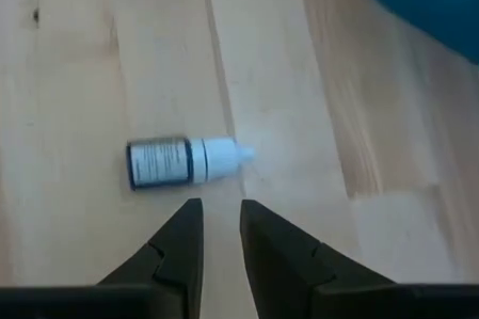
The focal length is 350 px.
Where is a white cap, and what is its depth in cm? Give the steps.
Pixel: (220, 156)
Edge pixels: (221, 138), (224, 175)
Span in the image = sqrt((224 - 221)**2 + (175 - 138)**2) = 37 px
True span ~ 1.5 cm
Distance = focal length * true span / span in the image = 350 * 1.5 / 37 = 14.2 cm
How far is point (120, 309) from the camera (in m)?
0.036
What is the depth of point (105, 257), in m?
0.134
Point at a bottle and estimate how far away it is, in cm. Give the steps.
Pixel: (170, 161)
Edge pixels: (127, 165), (254, 154)
Span in the image = sqrt((254 - 127)**2 + (165 - 154)**2) = 127 px
True span ~ 5.3 cm
Distance = focal length * true span / span in the image = 350 * 5.3 / 127 = 14.6 cm
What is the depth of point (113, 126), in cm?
14.4
